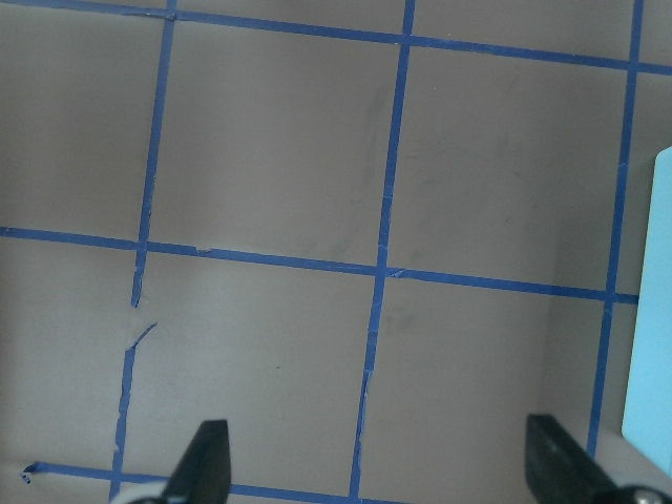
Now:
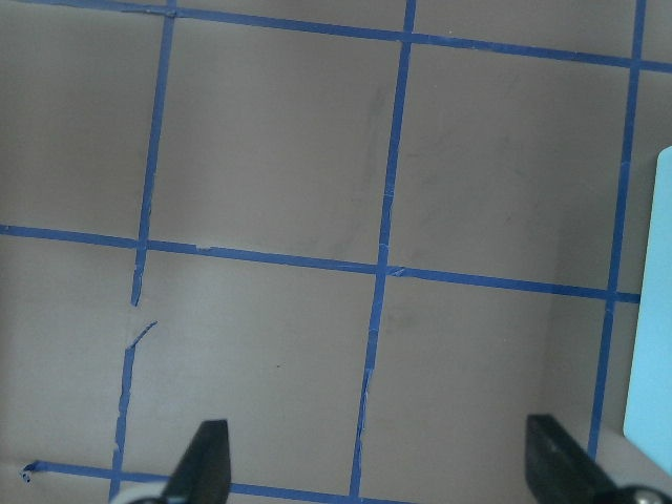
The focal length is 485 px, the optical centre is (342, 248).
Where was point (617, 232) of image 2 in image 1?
[616, 233]
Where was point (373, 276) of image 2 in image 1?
[372, 278]
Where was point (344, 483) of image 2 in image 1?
[344, 484]
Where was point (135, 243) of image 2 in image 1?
[136, 245]
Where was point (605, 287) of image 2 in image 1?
[603, 288]
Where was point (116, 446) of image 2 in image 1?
[116, 447]
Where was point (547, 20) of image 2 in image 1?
[545, 23]
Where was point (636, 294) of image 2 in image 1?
[635, 295]
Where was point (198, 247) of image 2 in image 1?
[198, 249]
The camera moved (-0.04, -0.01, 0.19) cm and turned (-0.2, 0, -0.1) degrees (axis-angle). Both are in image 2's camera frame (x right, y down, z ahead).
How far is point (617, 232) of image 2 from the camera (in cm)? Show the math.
In image 1: (616, 233)
Lens distortion: small
Corrected for the turn = (616, 233) rotated by (0.2, 0, 0.1) degrees = (616, 232)
Parallax in x = 616 − 617 = -1 px, too small to triangulate
Estimated depth ≈ 49.7 cm
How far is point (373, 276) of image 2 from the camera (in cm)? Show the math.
In image 1: (372, 278)
Lens distortion: small
Corrected for the turn = (372, 278) rotated by (0.2, 0, 0.1) degrees = (372, 276)
Parallax in x = 372 − 373 = -1 px, too small to triangulate
Estimated depth ≈ 49.6 cm
